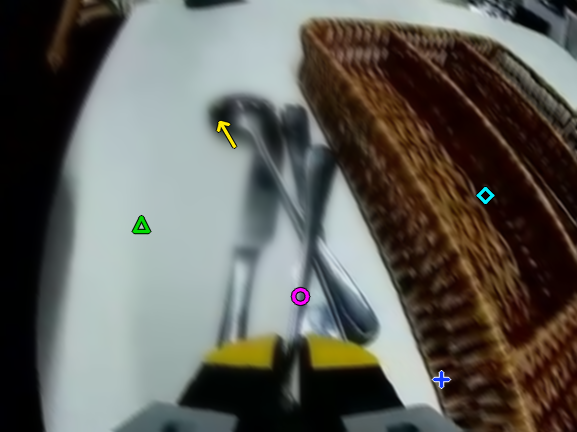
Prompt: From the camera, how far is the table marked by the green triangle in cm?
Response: 15.1 centimeters

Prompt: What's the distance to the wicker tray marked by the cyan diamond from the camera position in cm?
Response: 16.8 centimeters

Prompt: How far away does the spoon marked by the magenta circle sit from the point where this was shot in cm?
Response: 13.8 centimeters

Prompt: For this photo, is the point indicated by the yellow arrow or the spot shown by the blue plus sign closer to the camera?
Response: The spot shown by the blue plus sign

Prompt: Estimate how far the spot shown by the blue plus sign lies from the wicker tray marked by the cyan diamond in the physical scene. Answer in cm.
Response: 12.0 centimeters

